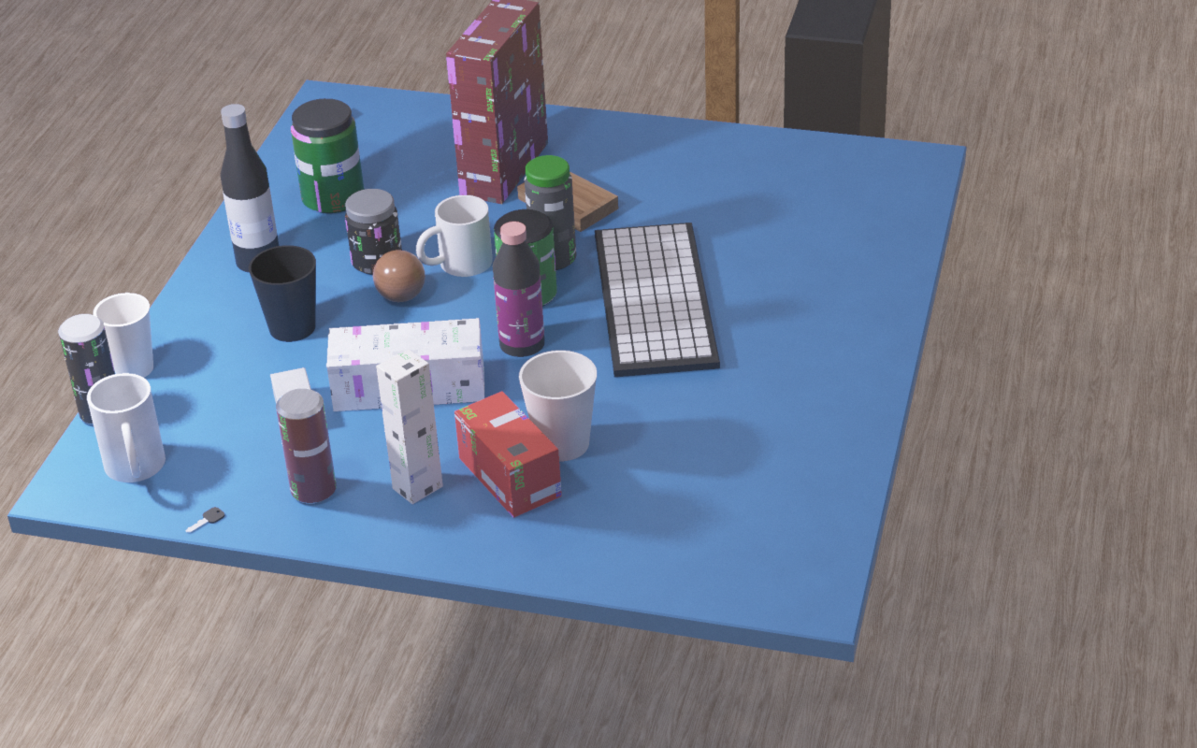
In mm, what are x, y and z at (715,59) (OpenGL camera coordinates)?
(213, 571, -3917)

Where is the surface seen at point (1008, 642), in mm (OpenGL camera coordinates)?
(625, -410, -3293)

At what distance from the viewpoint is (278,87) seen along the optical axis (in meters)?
4.669

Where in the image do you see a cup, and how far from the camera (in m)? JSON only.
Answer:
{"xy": [560, 398], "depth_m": 2.442}

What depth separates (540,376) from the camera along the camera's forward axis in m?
2.519

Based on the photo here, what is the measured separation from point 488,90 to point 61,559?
3.983ft

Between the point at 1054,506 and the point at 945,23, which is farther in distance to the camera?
the point at 945,23

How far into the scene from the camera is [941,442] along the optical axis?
3663 millimetres

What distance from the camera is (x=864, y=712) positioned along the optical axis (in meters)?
3.195

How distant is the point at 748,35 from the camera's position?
4763 millimetres

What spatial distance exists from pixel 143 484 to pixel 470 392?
15.75 inches

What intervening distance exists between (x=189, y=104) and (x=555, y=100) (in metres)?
0.786

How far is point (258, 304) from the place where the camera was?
9.133 ft

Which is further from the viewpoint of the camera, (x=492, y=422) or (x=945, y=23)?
(x=945, y=23)

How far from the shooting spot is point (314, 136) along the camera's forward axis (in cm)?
286.1

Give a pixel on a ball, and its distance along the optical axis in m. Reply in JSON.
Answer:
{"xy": [398, 276], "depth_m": 2.729}

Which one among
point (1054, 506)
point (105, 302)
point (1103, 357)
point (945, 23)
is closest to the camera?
point (105, 302)

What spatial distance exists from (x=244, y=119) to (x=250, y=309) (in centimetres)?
24.5

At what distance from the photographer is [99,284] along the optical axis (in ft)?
13.525
